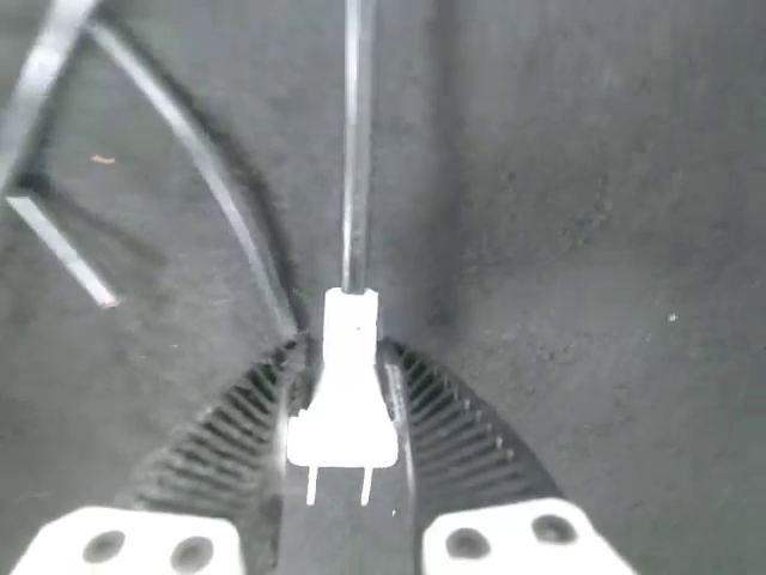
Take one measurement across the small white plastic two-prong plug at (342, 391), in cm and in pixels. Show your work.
Actual size ≈ 3.6 cm
Edges: (342, 292), (342, 467)
Size in pixels = 467 - 292 = 175 px
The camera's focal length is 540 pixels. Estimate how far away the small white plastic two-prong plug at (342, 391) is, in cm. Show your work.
Depth = focal length · actual size / size in pixels = 540 · 3.6 / 175 = 11.1 cm
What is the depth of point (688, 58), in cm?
12.0
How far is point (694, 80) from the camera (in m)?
0.121
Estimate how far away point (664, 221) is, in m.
0.134
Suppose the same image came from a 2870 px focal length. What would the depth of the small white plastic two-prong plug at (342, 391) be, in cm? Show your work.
Depth = focal length · actual size / size in pixels = 2870 · 3.6 / 175 = 59.0 cm
